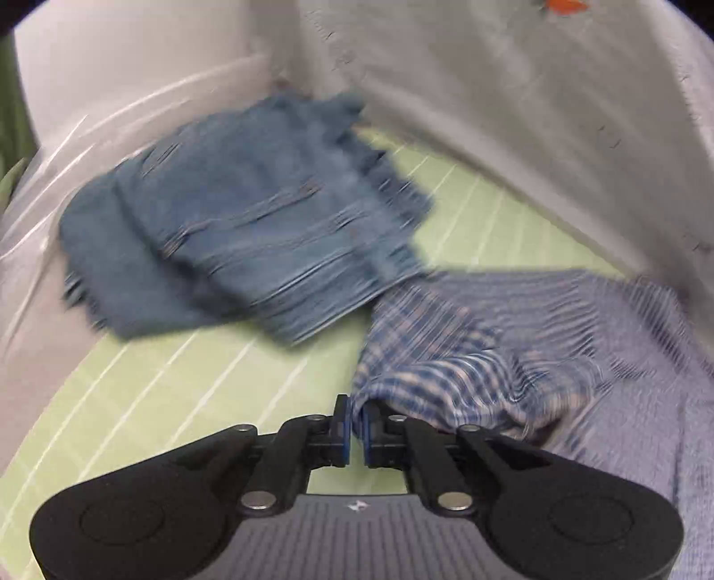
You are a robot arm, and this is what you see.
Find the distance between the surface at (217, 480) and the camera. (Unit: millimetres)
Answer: ~64 millimeters
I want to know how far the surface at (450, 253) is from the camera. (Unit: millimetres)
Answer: ~293 millimeters
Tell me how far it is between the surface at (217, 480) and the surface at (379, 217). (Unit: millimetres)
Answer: ~223 millimeters
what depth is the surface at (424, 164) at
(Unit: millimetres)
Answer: ~381 millimeters
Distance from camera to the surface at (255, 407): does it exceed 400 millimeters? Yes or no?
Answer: no
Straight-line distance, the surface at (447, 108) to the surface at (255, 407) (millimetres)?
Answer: ~447 millimeters
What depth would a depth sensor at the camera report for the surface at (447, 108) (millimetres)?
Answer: ~386 millimeters
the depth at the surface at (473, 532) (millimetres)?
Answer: ~49 millimeters
